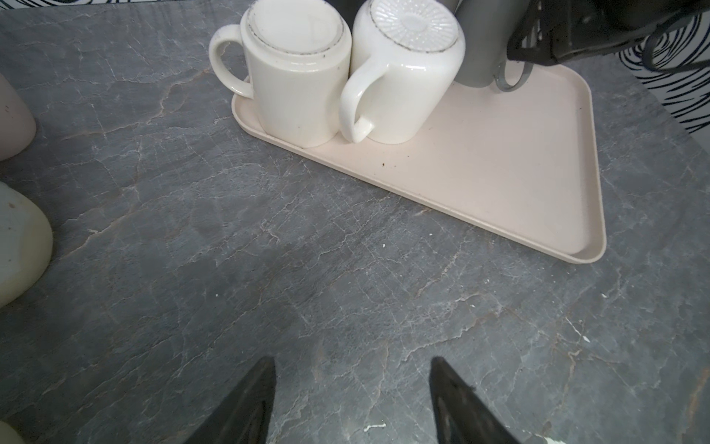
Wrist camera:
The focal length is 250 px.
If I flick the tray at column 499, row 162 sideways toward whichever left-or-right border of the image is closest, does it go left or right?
Right.

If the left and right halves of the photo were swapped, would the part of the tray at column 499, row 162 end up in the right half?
No.

